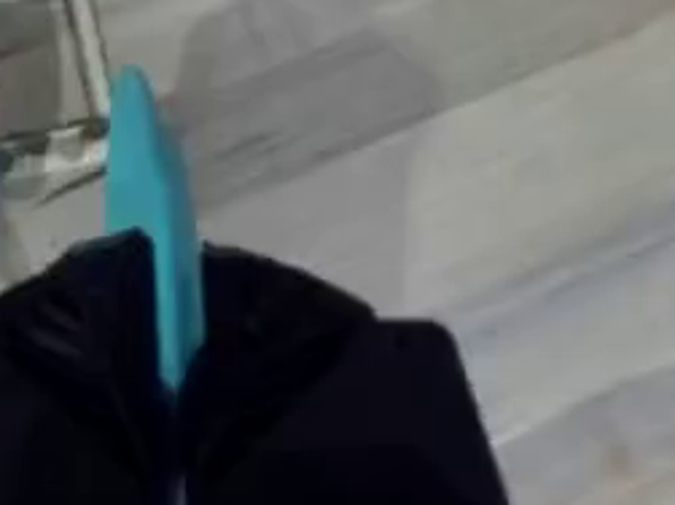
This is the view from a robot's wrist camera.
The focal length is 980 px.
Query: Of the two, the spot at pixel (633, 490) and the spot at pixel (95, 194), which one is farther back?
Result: The spot at pixel (633, 490)
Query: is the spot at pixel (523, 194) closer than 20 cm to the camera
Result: Nope
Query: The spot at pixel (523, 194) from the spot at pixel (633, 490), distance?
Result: 14 cm
